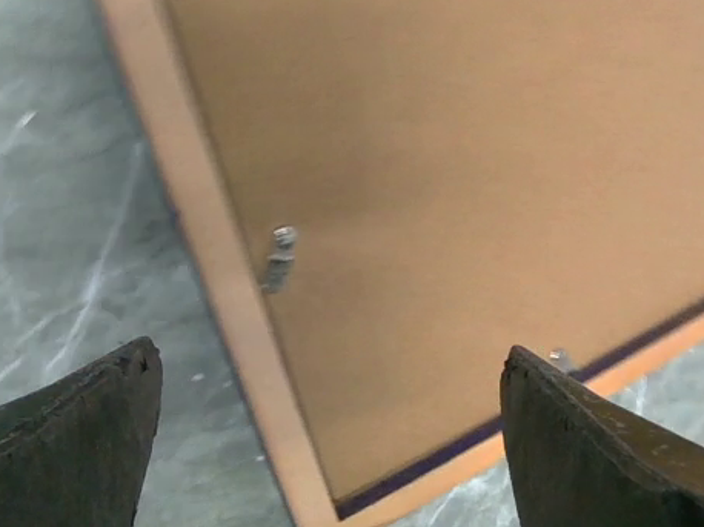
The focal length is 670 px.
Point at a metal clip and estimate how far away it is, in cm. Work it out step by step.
Location: (285, 234)
Endpoints: (273, 292), (288, 226)
Apparent size = sqrt((288 - 273)**2 + (292 - 226)**2) = 68 px
Physical size ~ 2.3 cm
Depth = focal length * physical size / apparent size = 670 * 2.3 / 68 = 22.7 cm
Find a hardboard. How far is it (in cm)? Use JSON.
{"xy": [520, 94], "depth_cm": 24.1}
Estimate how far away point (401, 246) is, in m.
0.239
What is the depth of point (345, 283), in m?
0.234
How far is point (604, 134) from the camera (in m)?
0.265
